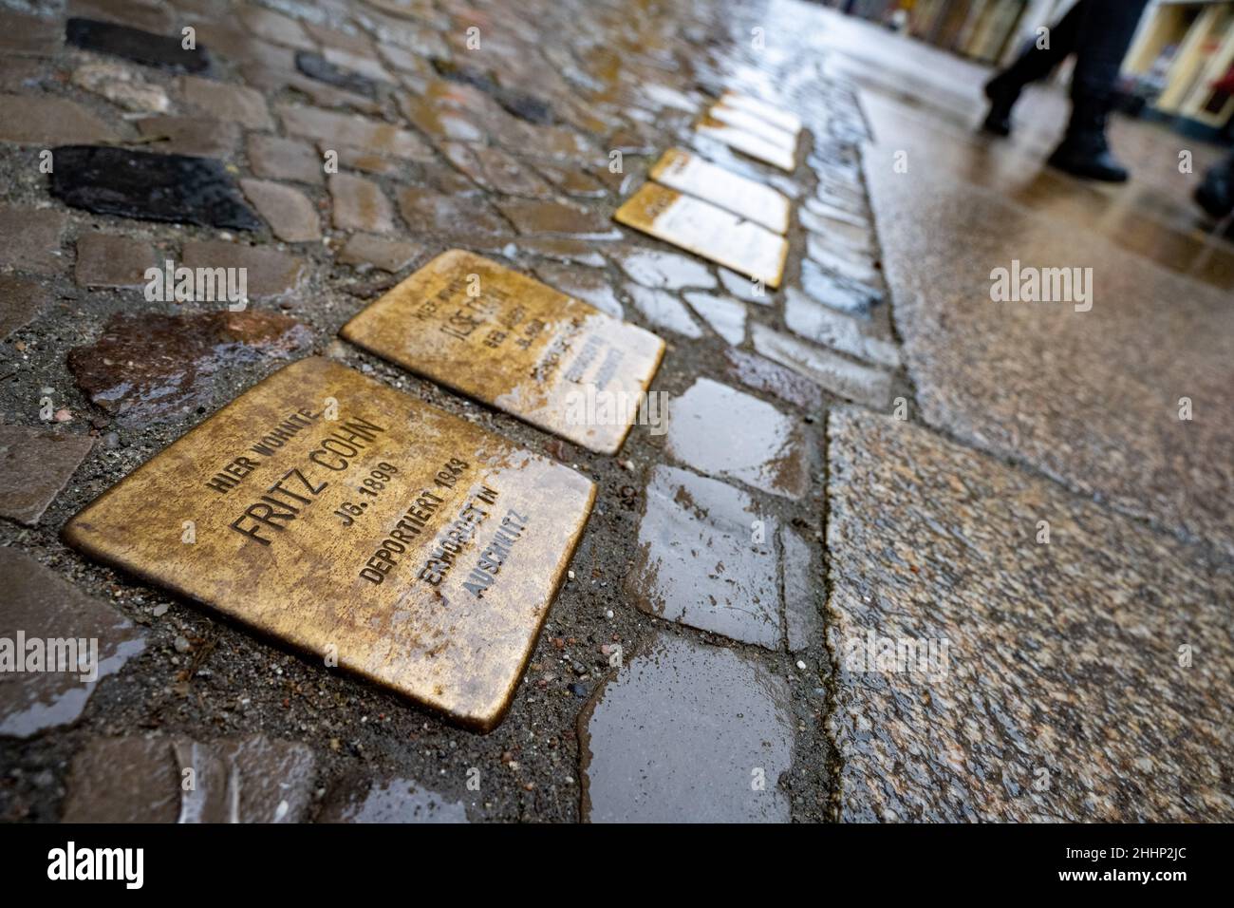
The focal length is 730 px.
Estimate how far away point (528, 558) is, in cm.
16.7
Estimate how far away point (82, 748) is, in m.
0.13
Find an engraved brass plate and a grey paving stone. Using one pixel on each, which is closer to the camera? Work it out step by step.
Engraved brass plate: pixel (357, 533), depth ≈ 15.8 cm
Grey paving stone: pixel (211, 792), depth ≈ 13.0 cm
Depths: 13.0 < 15.8
Closer: grey paving stone
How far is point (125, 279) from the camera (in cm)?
19.7
